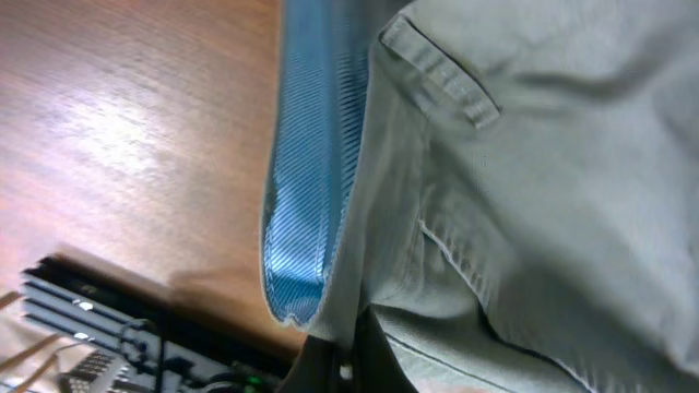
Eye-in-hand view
For the log: distance between the surface at (181,231) and the surface at (510,82) in inches? Just the number.
Answer: 9.5
Which object lies further away from the lens, the surface at (510,82) or the surface at (121,102)?
Answer: surface at (121,102)
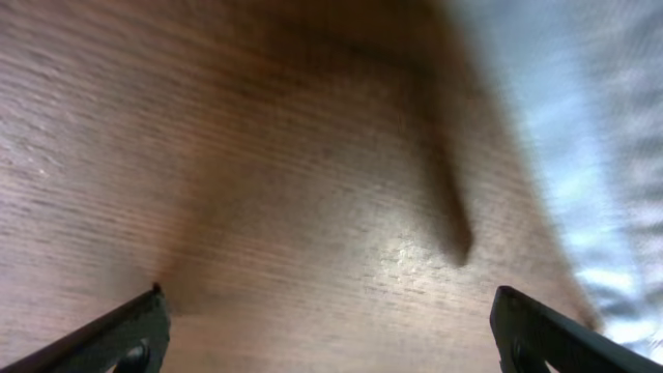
For the log: distance between the surface at (269,295) and the surface at (95,177) in inches? Just the number.
Answer: 2.2
Which object lies further away from the lens, the surface at (375,341) or the surface at (494,312)?
Answer: surface at (375,341)
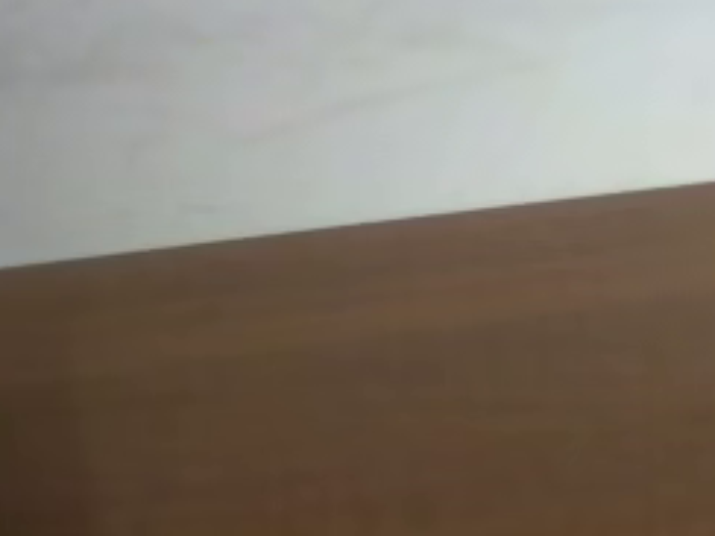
For the log: distance between the surface at (695,4) and the surface at (358,432) in inches? Just the number.
Answer: 14.5
Which object lies further away from the lens, the surface at (391,89) or the surface at (358,432)?
Answer: surface at (391,89)
